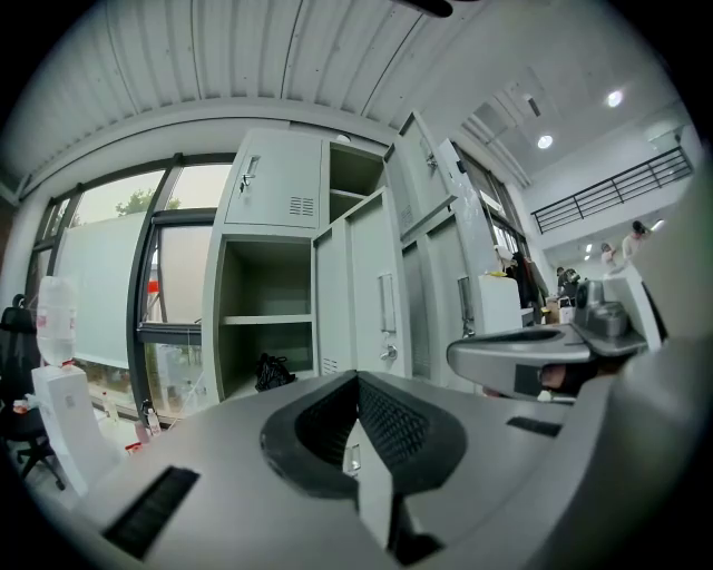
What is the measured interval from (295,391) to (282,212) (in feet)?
1.58

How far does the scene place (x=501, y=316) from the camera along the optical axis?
658 mm

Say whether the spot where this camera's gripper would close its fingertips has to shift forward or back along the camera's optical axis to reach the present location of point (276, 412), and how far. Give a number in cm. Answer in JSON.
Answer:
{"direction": "back", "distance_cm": 5.3}

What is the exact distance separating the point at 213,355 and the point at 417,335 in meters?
0.55

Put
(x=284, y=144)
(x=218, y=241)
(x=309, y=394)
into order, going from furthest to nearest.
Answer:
1. (x=284, y=144)
2. (x=218, y=241)
3. (x=309, y=394)

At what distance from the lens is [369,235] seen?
0.30m

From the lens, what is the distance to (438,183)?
376 mm

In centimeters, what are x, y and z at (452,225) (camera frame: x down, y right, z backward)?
(-14.5, 23.0, -35.0)

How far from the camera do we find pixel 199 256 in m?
0.99

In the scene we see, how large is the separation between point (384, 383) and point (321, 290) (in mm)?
357

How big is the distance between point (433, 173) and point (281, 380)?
673 millimetres

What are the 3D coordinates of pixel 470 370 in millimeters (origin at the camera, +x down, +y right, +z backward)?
(58, 81, -97)

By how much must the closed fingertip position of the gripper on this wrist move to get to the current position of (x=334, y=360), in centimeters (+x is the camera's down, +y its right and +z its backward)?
(11.1, -5.4, -24.7)

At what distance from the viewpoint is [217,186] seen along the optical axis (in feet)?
3.50

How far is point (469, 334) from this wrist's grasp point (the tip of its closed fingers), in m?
0.31

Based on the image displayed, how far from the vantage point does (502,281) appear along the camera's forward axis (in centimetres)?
71.1

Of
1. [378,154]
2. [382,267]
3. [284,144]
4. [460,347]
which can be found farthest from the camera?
[378,154]

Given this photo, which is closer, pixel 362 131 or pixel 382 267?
pixel 382 267

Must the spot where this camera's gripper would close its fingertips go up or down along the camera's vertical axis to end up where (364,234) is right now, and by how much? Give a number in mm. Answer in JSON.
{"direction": "up", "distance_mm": 154}

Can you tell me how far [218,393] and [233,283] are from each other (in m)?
0.33

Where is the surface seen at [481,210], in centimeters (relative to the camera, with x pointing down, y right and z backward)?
(-53.6, 89.0, -95.9)

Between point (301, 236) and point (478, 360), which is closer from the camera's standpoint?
point (478, 360)

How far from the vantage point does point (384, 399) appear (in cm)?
7.6

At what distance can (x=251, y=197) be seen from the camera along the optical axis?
407mm

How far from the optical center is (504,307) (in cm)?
67.7

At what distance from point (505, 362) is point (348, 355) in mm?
278
